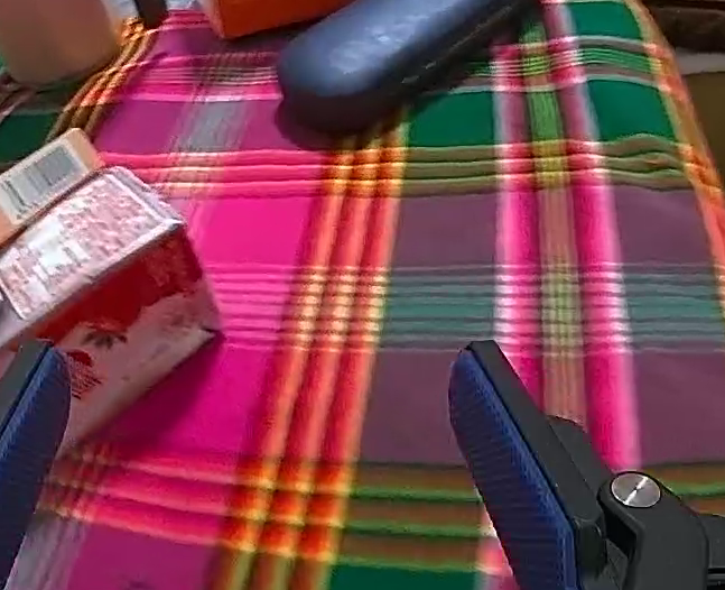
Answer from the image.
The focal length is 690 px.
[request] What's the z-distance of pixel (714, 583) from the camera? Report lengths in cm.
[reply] 8
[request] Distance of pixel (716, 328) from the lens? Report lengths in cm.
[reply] 19
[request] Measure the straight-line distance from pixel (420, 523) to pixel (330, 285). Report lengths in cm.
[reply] 9
